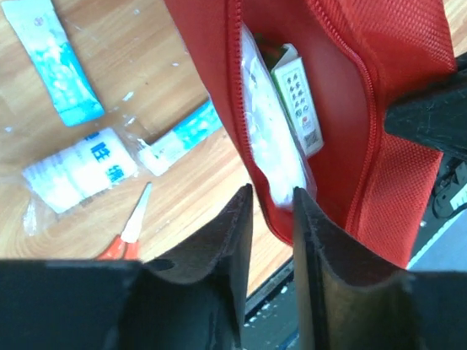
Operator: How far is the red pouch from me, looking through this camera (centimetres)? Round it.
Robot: Approximately 9 centimeters.
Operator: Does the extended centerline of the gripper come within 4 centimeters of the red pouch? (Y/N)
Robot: N
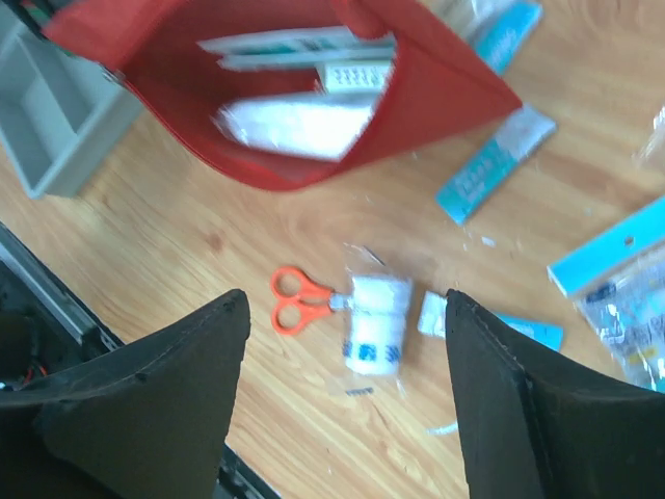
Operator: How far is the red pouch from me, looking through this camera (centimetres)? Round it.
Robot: Approximately 19 centimeters.
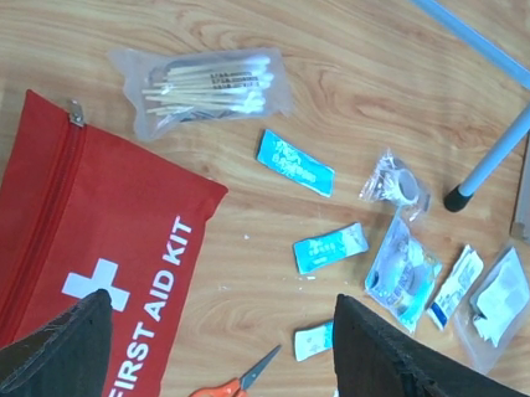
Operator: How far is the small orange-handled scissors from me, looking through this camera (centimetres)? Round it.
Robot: Approximately 38 centimeters.
